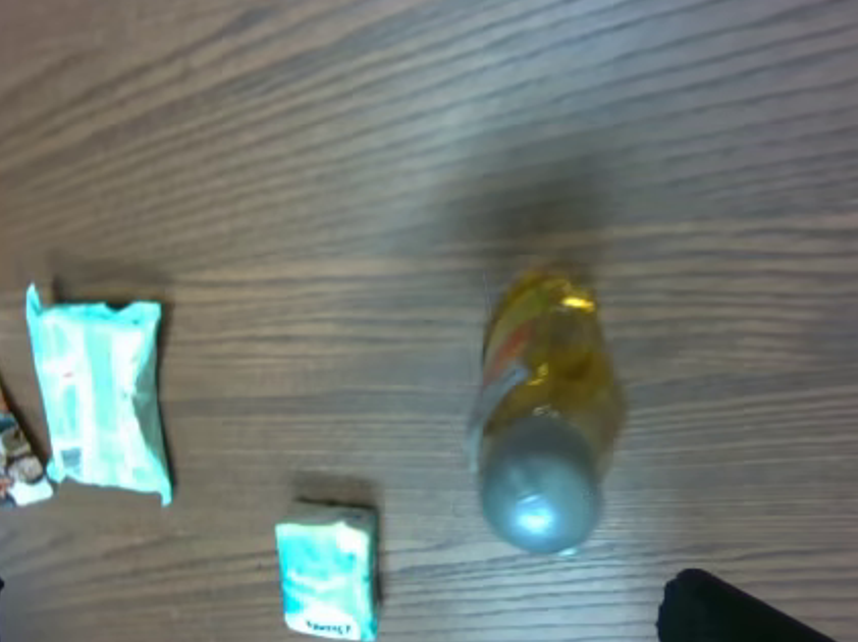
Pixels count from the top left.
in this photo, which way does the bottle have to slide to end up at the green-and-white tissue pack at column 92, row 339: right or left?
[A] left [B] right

[A] left

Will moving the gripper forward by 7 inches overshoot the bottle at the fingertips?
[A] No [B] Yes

[B] Yes

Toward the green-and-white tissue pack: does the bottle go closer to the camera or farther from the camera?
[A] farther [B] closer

[A] farther

